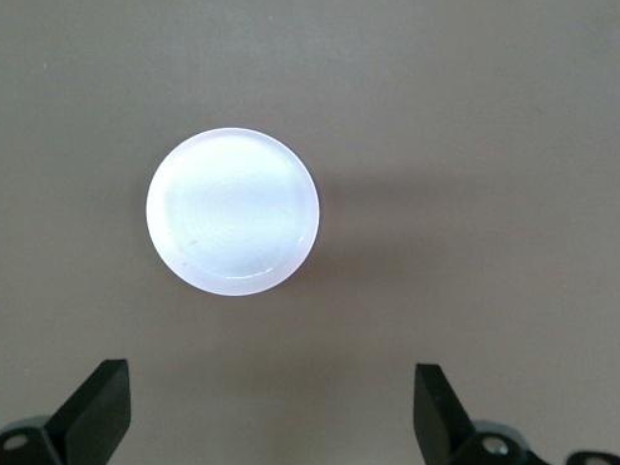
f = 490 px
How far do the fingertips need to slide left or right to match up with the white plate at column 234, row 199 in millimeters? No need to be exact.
left 68
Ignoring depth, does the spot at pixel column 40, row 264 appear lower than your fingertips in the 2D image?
nope
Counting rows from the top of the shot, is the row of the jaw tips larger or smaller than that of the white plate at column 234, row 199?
larger
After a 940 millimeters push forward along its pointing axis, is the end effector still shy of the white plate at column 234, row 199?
nope
